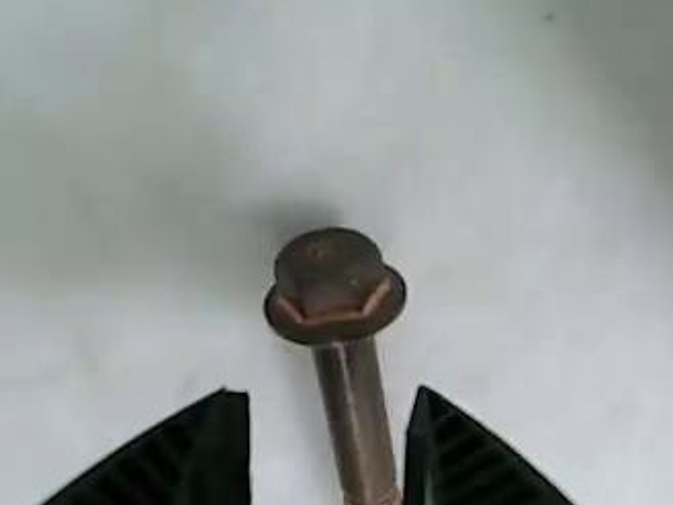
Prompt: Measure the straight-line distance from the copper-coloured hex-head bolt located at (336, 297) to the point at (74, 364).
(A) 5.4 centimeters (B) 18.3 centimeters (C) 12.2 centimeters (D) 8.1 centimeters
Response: (A) 5.4 centimeters

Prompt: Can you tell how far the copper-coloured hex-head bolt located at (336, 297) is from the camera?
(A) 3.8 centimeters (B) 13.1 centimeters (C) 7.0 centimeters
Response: (B) 13.1 centimeters

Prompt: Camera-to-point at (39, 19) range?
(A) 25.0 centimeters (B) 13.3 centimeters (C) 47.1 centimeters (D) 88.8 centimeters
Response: (B) 13.3 centimeters

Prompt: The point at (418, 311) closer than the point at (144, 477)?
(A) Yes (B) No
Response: (B) No

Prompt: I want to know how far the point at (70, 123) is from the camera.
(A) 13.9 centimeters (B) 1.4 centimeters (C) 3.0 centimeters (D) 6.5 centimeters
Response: (A) 13.9 centimeters

